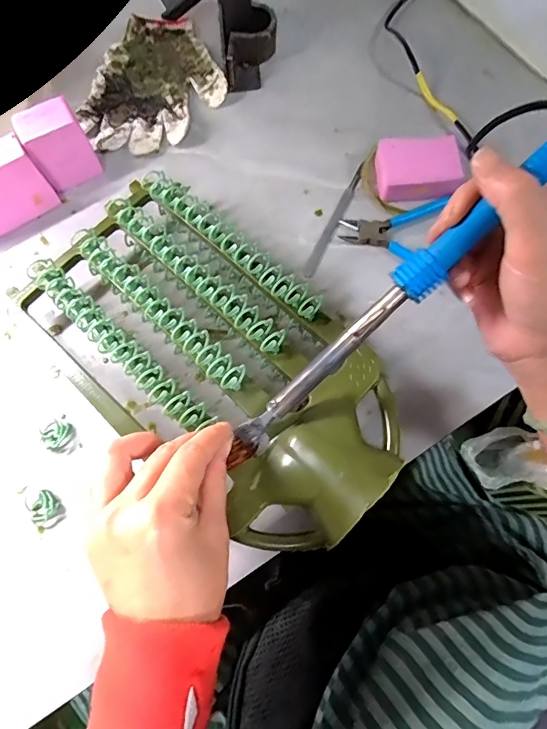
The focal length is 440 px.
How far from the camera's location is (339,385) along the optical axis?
33.1 cm

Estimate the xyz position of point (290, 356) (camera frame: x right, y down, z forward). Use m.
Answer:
(0.013, -0.007, 0.344)

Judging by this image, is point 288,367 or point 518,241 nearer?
point 518,241

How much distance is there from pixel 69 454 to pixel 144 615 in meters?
0.189

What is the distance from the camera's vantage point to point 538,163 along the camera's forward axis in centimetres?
23.6

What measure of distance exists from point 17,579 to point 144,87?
510mm

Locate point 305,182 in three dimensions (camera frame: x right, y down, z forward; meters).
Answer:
(0.033, -0.188, 0.451)

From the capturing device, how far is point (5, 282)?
42.6cm

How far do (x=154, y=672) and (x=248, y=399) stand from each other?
177mm

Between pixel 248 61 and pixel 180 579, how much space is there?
0.526m

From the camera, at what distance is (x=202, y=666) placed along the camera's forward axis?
22.6 cm

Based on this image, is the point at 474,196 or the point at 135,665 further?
the point at 474,196

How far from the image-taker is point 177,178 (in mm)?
465

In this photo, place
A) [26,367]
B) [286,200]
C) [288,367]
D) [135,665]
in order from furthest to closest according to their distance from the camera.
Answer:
[286,200] → [26,367] → [288,367] → [135,665]

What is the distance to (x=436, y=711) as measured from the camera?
0.272 m

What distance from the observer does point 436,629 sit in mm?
308

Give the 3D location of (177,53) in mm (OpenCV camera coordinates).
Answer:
(-112, -361, 504)

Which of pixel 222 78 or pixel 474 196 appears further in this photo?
pixel 222 78

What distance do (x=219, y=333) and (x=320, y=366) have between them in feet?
0.435

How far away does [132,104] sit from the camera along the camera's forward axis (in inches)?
19.22

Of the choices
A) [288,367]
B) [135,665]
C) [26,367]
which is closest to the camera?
[135,665]

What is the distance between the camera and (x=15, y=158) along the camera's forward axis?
0.398 metres

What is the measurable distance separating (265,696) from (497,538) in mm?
259
